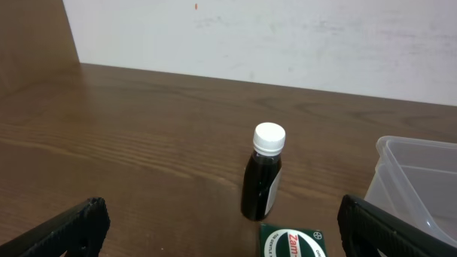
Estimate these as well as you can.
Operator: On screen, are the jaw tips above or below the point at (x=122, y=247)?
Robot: above
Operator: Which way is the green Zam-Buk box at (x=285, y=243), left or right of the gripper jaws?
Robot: right
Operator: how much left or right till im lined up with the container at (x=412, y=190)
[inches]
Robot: right by 6.2 in
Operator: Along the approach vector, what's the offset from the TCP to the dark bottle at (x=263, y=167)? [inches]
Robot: 5.0 in
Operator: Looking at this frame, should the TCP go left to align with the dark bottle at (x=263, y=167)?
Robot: no
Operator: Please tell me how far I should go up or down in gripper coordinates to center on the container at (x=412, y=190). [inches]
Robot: down by 2.4 in
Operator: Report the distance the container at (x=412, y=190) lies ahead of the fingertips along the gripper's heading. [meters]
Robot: 0.080 m
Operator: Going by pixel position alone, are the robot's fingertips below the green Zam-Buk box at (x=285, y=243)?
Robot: no
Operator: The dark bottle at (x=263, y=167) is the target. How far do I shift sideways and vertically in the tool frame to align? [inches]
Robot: right by 1.8 in; down by 2.9 in
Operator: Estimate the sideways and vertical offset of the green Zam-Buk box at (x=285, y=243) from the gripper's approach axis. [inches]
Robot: right by 2.5 in; down by 5.1 in
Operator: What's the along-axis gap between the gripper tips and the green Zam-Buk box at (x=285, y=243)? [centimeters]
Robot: 8.5 cm
